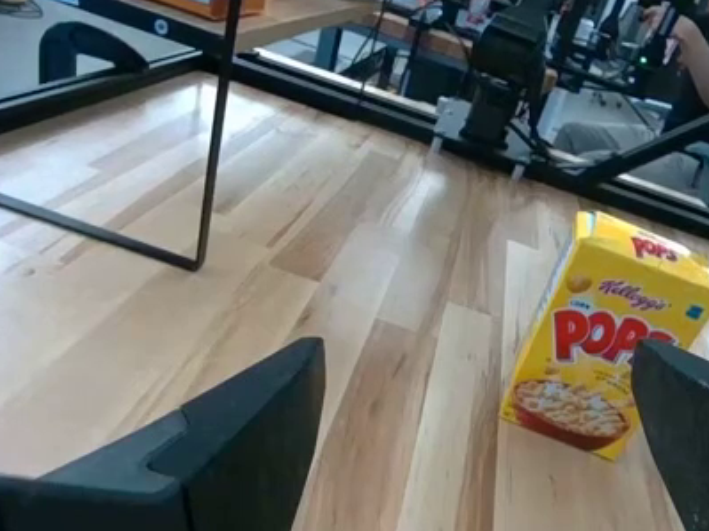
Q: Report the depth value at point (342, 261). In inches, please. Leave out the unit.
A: 17.2
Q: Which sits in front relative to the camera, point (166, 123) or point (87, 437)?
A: point (87, 437)
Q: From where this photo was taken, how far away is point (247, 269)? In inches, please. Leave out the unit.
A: 15.7
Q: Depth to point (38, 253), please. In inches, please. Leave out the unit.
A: 14.4
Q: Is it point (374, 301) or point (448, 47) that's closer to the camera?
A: point (374, 301)
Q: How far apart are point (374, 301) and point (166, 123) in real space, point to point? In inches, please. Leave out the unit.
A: 12.1
